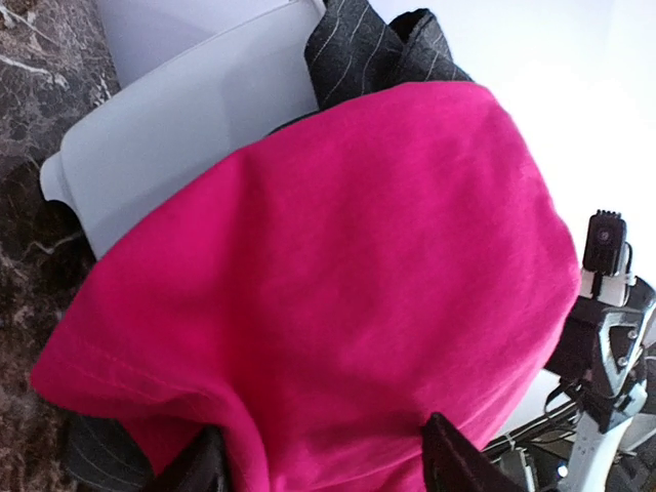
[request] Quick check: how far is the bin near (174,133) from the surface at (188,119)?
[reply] 9 millimeters.
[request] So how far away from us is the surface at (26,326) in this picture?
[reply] 119 millimeters.
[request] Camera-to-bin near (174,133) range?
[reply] 141 millimeters.
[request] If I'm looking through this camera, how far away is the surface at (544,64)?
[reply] 381 millimeters.
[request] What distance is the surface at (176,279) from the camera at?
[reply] 93 millimeters.
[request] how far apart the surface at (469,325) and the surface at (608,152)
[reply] 580 millimeters.
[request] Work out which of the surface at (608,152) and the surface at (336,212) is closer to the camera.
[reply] The surface at (336,212).
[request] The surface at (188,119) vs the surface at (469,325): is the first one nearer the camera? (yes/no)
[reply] No.
